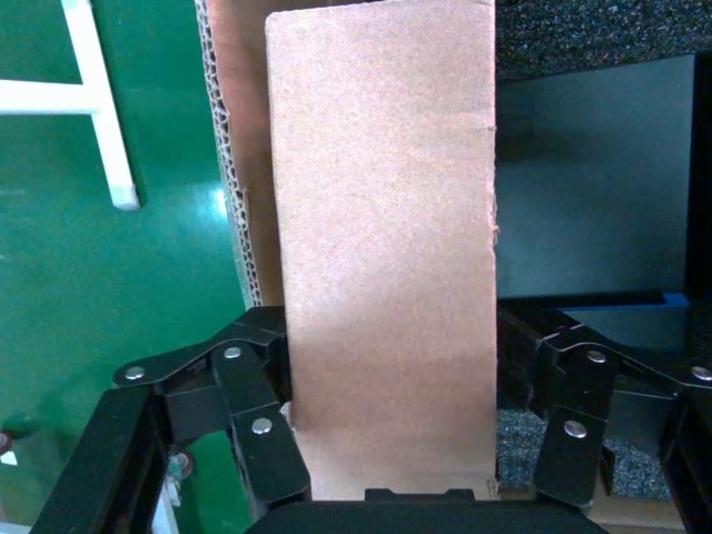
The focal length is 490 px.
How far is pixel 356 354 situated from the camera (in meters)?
0.128

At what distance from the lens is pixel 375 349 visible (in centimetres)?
12.7

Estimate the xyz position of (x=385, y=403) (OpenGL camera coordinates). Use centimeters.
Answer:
(0.8, -3.7, -12.9)

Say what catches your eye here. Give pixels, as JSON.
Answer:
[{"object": "small box", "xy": [382, 223]}]

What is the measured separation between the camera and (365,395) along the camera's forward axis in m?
0.129

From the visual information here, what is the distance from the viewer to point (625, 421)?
11.1 centimetres

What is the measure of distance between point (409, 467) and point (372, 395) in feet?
0.076

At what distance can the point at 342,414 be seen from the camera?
131 millimetres

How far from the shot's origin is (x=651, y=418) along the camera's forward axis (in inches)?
4.28

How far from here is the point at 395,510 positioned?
0.073 metres

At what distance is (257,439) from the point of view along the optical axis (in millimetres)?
89

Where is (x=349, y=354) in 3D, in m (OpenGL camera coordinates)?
(-0.002, -0.023, -0.128)
